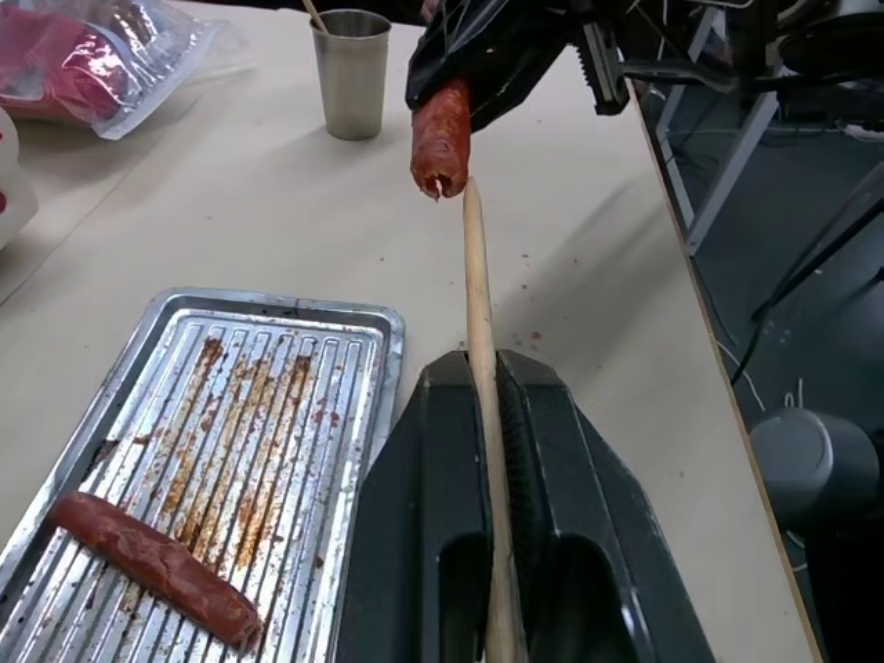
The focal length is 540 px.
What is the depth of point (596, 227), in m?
0.39
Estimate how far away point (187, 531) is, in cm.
21.5
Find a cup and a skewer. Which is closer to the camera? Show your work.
Cup: at (351, 73), depth ≈ 41.6 cm
Skewer: at (478, 311), depth ≈ 10.4 cm
Comparison: 10.4 < 41.6
Answer: skewer
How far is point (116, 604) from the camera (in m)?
0.19
